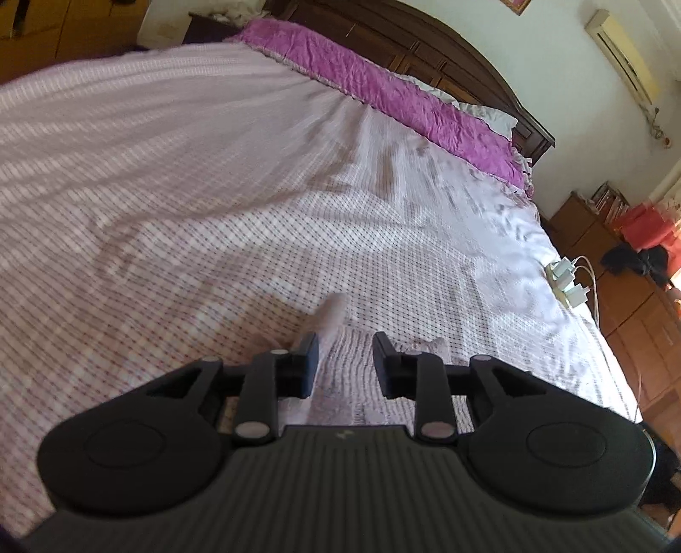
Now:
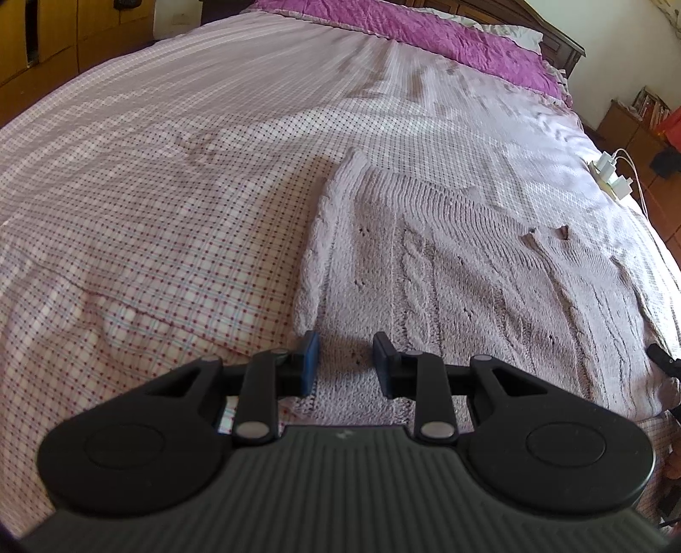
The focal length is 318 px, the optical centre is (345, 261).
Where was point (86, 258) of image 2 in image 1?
out of view
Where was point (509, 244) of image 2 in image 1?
hidden
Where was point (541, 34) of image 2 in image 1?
[515, 120]
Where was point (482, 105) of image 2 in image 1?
[450, 200]
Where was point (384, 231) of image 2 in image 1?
hidden
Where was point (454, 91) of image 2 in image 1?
[423, 179]
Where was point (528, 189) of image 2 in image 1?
[494, 324]
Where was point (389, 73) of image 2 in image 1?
[360, 152]
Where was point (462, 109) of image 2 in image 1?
[431, 207]
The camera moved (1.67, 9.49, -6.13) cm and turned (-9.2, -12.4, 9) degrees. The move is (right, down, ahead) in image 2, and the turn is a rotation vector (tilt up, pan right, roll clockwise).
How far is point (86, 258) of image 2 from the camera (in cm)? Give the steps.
In image 1: out of view, so can't triangulate
Estimated depth ≈ 17.0 cm
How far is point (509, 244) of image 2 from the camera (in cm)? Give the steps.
In image 1: hidden, so can't triangulate
Estimated depth ≈ 28.5 cm
